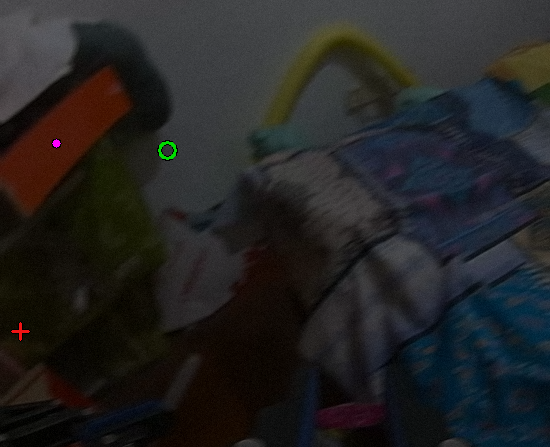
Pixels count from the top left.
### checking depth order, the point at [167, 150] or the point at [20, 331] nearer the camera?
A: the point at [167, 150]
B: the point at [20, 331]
B

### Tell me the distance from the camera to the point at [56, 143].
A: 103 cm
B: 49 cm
B

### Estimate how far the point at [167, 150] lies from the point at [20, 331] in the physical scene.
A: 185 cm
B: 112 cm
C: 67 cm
C

